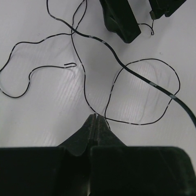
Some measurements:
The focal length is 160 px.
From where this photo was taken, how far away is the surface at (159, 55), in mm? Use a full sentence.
The distance between the lens and the surface at (159, 55) is 250 mm.
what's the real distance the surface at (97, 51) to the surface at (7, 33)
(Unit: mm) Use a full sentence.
Between the surface at (97, 51) and the surface at (7, 33), the distance is 122 mm.
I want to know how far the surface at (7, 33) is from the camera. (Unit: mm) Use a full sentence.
The distance between the lens and the surface at (7, 33) is 215 mm.
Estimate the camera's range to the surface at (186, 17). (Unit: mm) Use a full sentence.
From where the picture was taken, the surface at (186, 17) is about 270 mm away.
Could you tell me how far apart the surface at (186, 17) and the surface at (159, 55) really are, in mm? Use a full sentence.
A straight line from the surface at (186, 17) to the surface at (159, 55) would be 94 mm long.
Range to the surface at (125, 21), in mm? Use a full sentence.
The distance between the lens and the surface at (125, 21) is 165 mm.
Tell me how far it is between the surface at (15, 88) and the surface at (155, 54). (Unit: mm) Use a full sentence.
Going straight from the surface at (15, 88) to the surface at (155, 54) covers 208 mm.
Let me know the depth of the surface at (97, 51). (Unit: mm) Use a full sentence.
The image puts the surface at (97, 51) at a depth of 233 mm.
